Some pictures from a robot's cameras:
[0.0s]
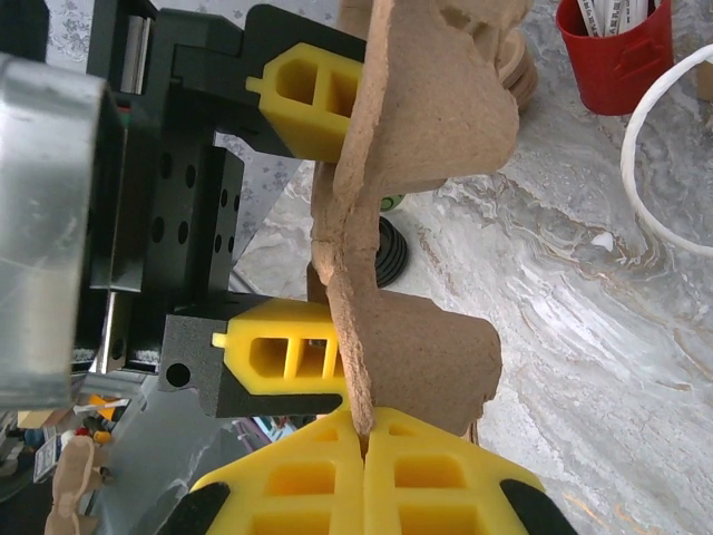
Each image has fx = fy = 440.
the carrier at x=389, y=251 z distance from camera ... 54.8 cm
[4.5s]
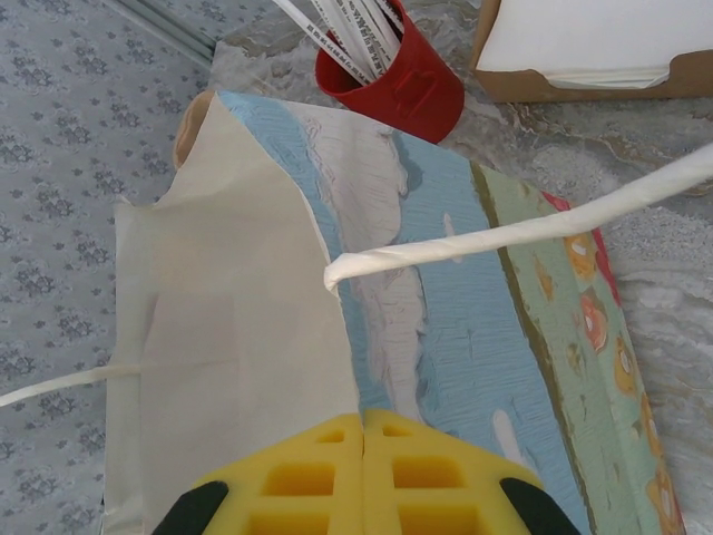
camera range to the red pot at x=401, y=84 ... 35.6 cm
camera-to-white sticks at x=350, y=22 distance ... 38.0 cm
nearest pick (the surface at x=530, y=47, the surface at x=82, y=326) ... The surface at x=530, y=47
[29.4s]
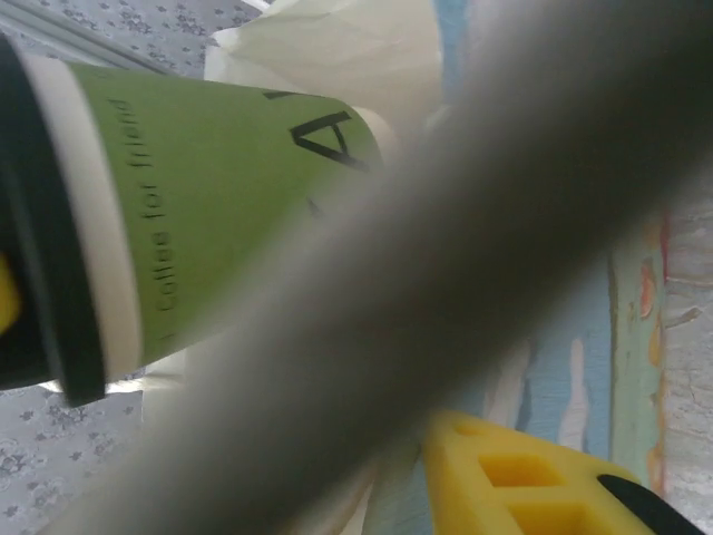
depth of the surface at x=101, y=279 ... 8.2 cm
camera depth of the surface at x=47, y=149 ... 7.6 cm
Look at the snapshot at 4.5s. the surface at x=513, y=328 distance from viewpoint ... 15.9 cm
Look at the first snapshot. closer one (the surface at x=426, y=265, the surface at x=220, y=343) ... The surface at x=220, y=343
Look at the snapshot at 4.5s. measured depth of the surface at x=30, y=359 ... 61.4 cm
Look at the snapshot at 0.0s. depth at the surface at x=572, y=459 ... 39.1 cm
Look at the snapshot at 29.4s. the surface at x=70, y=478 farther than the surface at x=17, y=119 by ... 52.6 cm
